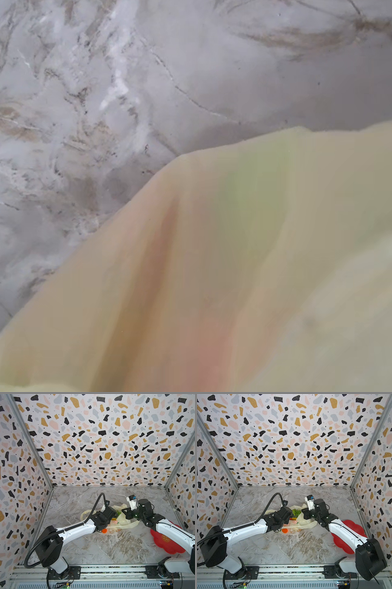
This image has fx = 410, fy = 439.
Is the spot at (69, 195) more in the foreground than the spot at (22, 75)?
yes
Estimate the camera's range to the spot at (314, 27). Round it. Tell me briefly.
Approximately 30 cm.
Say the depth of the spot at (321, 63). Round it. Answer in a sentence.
That's 29 cm.
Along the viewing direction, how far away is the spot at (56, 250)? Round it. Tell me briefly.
Roughly 26 cm from the viewpoint.
